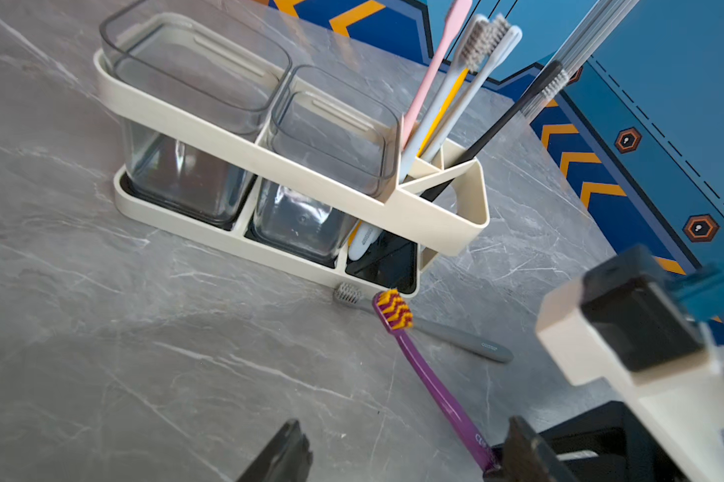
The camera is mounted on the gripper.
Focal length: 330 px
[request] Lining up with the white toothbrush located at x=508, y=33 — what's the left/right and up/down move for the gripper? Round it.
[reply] right: 0.05 m / up: 0.10 m
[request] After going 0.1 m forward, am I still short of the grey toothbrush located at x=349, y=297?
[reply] yes
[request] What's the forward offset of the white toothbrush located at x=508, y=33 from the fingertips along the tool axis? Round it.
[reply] 0.14 m
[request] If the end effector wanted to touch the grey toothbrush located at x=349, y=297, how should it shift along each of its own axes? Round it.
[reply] left: 0.05 m / down: 0.06 m / forward: 0.15 m
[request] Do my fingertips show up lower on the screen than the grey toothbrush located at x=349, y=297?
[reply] yes
